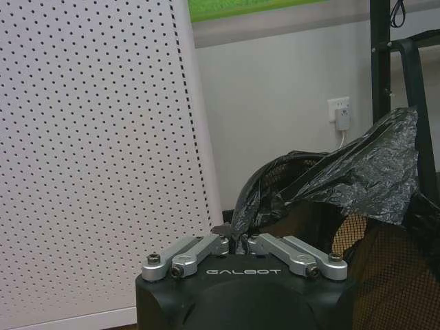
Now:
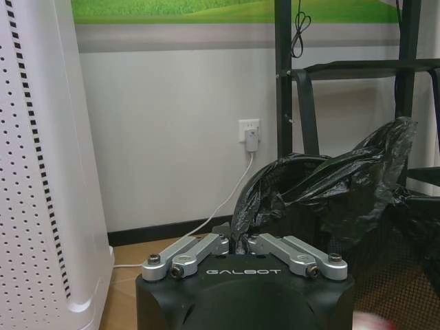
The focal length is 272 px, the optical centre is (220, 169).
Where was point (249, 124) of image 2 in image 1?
[339, 102]
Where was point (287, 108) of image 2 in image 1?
[387, 82]
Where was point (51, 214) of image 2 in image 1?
[203, 191]
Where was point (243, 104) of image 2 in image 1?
[332, 83]
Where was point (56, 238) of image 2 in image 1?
[207, 211]
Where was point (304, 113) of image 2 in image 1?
[412, 84]
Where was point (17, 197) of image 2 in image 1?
[180, 176]
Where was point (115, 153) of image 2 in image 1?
[213, 140]
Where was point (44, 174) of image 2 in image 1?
[197, 156]
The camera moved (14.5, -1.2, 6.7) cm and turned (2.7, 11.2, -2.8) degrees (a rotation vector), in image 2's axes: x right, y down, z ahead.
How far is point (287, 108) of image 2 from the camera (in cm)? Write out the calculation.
Same point in image 1: (387, 82)
Lens distortion: small
Without the rotation = (387, 82) rotated by (-2.7, -11.2, 2.8) degrees = (323, 109)
Disparity in x = 323 - 287 = 36 px
Pixels from centre = 323 - 220 = 103 px
Depth = (focal length × move right - pixels from centre × move ahead) / disparity = (272 × 14.5 - 103 × 6.7) / 36 = (3944 - 690.1) / 36 = 3253.9 / 36 = 90.4 cm
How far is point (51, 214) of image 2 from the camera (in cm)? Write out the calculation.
Same point in image 1: (203, 191)
Lens distortion: small
Without the rotation = (203, 191) rotated by (-2.7, -11.2, 2.8) degrees = (147, 203)
Disparity in x = 147 - 51 = 96 px
Pixels from centre = 147 - 220 = -73 px
Depth = (focal length × move right - pixels from centre × move ahead) / disparity = (272 × 14.5 - (-73) × 6.7) / 96 = (3944 - (-489.1)) / 96 = 4433.1 / 96 = 46.2 cm
